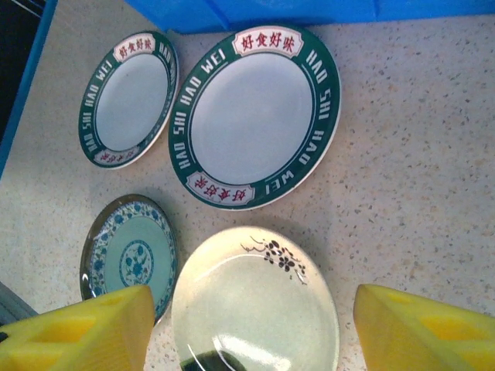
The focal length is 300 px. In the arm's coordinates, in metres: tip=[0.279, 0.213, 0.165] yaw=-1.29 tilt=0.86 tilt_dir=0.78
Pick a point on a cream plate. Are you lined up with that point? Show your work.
Cream plate: at (256, 294)
Going straight down, the gripper lands at: (352, 283)
Offset right in the image ~ -0.081 m
Offset up in the image ~ -0.009 m
Image right, in the arm's axes = (cos(yaw), sin(yaw)) = (cos(-1.29), sin(-1.29)) = (0.277, -0.961)
Image up, in the arm's axes = (-sin(yaw), cos(yaw)) = (0.961, 0.277)
Move = offset right * image right + offset up * image up = -0.081 * (0.277, -0.961) + (-0.009) * (0.961, 0.277) = (-0.031, 0.075) m
New position = tip + move = (0.279, 0.213) + (-0.031, 0.075) = (0.248, 0.288) m
Distance to move = sqrt((-0.031)**2 + 0.075**2) = 0.081 m
Lined up (within 0.02 m)? 0.081 >= 0.02, so no
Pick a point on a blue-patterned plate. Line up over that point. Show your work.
Blue-patterned plate: at (128, 256)
Going straight down, the gripper lands at: (352, 283)
Offset right in the image ~ -0.240 m
Offset up in the image ~ 0.027 m
Image right, in the arm's axes = (cos(yaw), sin(yaw)) = (cos(-1.29), sin(-1.29)) = (0.277, -0.961)
Image up, in the arm's axes = (-sin(yaw), cos(yaw)) = (0.961, 0.277)
Move = offset right * image right + offset up * image up = -0.240 * (0.277, -0.961) + 0.027 * (0.961, 0.277) = (-0.041, 0.238) m
New position = tip + move = (0.279, 0.213) + (-0.041, 0.238) = (0.238, 0.451) m
Distance to move = sqrt((-0.041)**2 + 0.238**2) = 0.242 m
Already lined up (within 0.02 m)? 0.242 >= 0.02, so no
